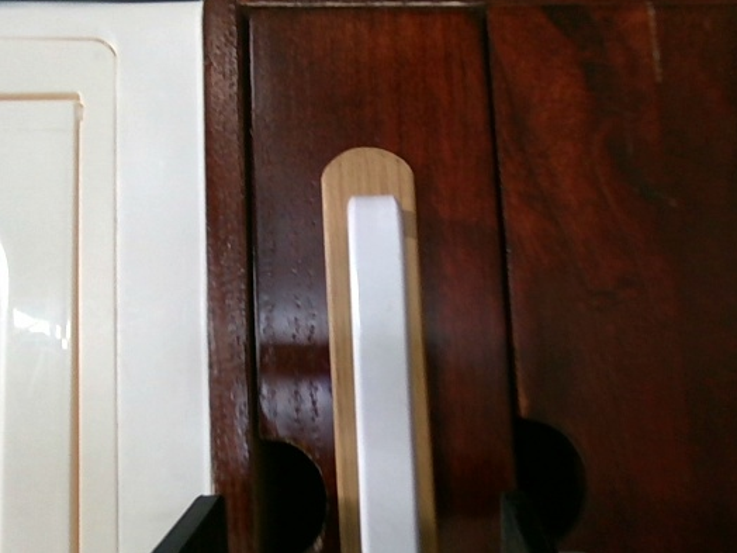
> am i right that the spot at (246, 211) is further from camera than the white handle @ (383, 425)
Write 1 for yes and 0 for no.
1
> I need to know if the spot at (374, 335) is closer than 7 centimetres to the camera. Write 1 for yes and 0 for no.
0
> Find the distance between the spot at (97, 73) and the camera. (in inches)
7.4 inches.
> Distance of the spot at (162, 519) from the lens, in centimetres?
16.7 centimetres.
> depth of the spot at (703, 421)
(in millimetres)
169 millimetres.
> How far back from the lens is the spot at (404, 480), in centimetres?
13.7 centimetres.
